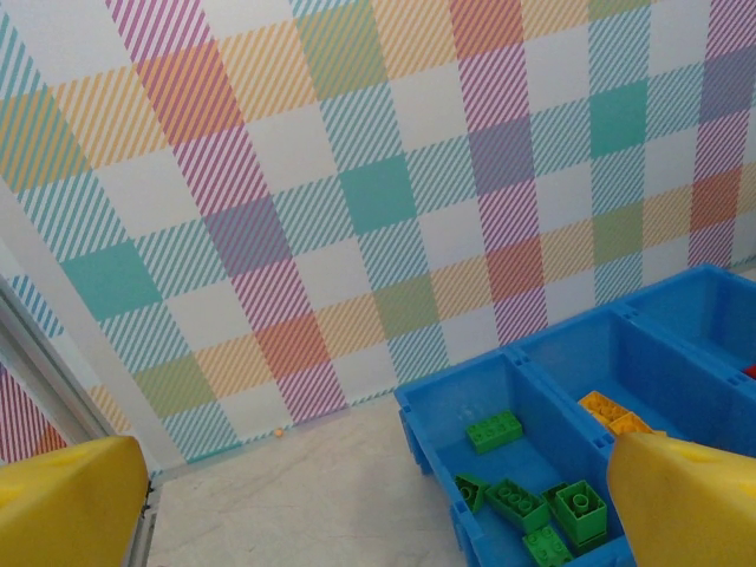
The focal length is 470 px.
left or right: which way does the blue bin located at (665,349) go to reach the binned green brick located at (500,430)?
Left.
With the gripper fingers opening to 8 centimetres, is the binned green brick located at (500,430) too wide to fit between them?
No.
